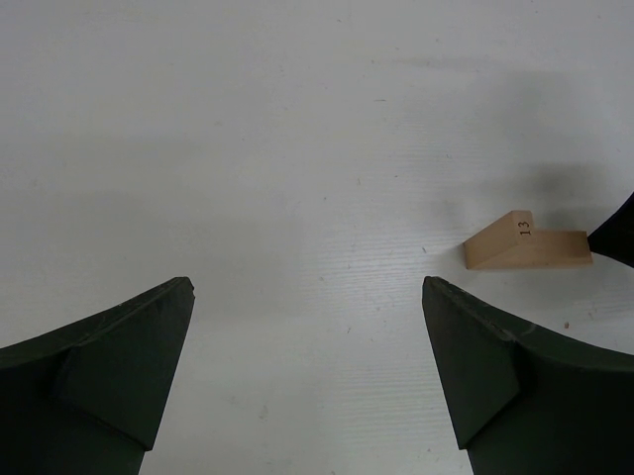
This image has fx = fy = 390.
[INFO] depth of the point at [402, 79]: 37 centimetres
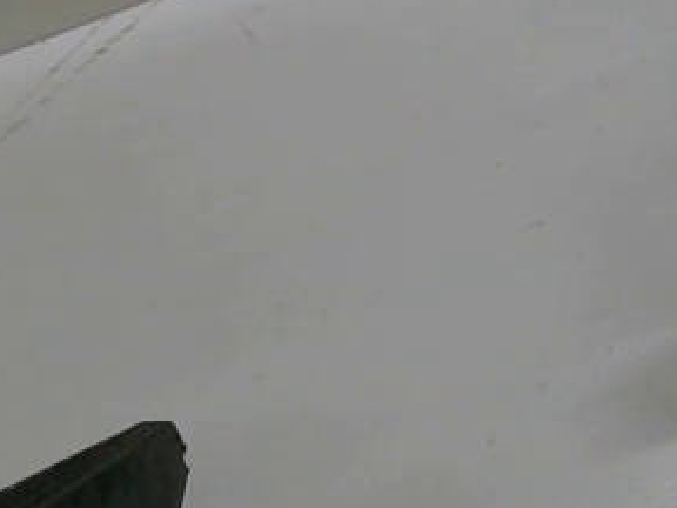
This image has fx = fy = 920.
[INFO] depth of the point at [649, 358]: 39 centimetres
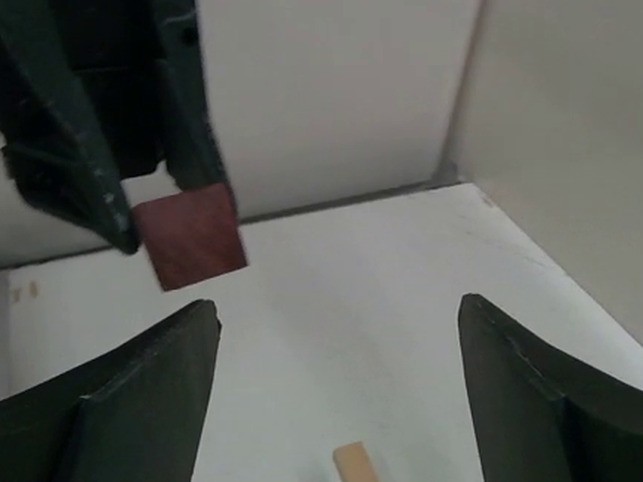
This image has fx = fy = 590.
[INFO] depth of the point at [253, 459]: 56 centimetres
